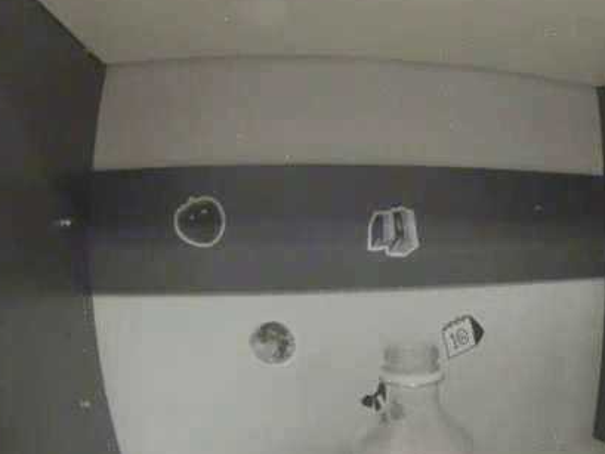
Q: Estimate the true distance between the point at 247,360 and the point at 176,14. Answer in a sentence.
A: The distance of the point at 247,360 from the point at 176,14 is about 33 cm.
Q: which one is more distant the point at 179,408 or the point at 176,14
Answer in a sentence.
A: Checking the point at 179,408 against the point at 176,14, the farther from the camera turns out to be the point at 179,408.
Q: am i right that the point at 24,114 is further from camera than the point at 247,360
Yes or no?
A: No
